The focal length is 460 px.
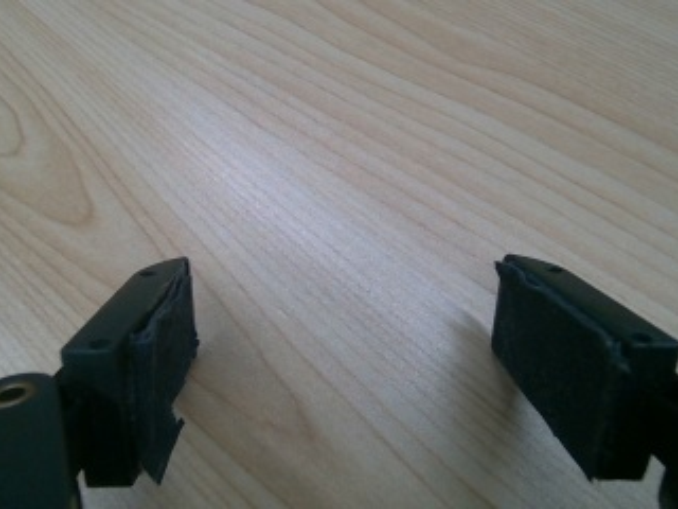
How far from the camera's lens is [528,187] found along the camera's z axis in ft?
0.437

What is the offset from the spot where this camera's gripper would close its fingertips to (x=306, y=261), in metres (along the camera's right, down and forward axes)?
(-0.009, -0.005, 0.004)

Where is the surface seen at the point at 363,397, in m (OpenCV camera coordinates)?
(0.005, 0.031, 0.101)

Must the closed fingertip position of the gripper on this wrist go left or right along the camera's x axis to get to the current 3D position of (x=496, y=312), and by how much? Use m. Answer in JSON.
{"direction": "right", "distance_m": 0.033}

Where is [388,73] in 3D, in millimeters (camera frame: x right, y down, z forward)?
(16, -60, 154)

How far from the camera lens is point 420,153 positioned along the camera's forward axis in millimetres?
137

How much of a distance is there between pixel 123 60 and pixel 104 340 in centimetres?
12.7

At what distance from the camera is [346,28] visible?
166 mm

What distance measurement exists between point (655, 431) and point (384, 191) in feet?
0.272

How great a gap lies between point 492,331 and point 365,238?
0.125 feet

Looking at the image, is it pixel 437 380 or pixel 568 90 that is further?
pixel 568 90

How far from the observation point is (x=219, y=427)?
0.315 ft

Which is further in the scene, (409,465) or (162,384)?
(409,465)

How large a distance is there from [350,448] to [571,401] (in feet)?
0.146

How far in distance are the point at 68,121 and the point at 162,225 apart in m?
0.052

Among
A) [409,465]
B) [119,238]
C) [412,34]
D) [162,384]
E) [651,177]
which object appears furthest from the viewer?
[412,34]

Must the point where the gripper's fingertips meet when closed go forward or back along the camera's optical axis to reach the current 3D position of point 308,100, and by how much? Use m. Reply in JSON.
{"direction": "forward", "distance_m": 0.033}

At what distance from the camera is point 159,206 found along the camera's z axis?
12.2 cm

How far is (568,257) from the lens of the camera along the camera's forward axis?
0.401 ft

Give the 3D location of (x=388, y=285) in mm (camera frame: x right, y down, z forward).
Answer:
(12, 8, 115)

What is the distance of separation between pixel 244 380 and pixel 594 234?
98 millimetres

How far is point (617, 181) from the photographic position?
0.136 meters

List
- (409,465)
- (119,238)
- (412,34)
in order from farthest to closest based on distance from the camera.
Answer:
1. (412,34)
2. (119,238)
3. (409,465)

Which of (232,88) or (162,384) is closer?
(162,384)

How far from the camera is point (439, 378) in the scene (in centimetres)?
10.4

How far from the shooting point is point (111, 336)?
60 mm

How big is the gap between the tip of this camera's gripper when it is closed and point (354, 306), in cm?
0.7
